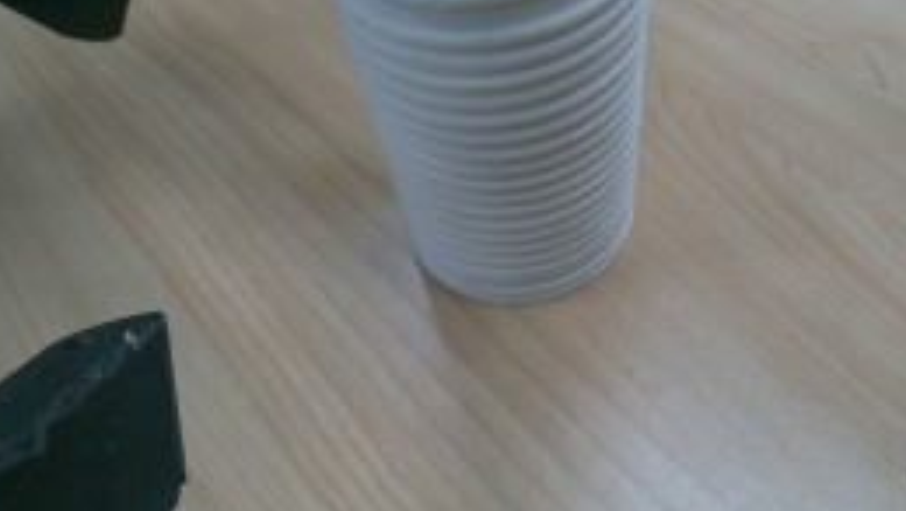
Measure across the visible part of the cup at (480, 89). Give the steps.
Physical size ≈ 6.5 cm
Edges: (365, 89), (641, 89)
Size in the image = 641 − 365 = 276 px
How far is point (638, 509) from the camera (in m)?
0.192
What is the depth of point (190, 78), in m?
0.308
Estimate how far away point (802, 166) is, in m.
0.244
